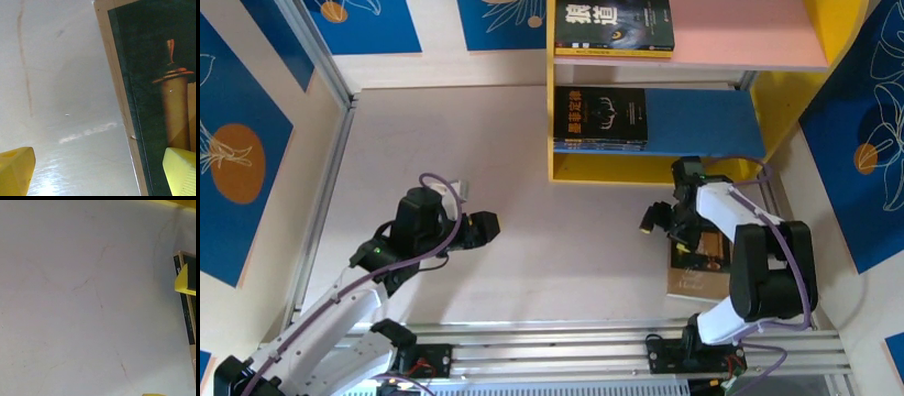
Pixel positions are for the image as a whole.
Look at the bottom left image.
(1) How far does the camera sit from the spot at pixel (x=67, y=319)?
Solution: 32.5cm, roughly.
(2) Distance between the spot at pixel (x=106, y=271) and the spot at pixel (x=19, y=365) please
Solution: About 16.9cm.
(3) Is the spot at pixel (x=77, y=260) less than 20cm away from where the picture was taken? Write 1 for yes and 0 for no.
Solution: 0
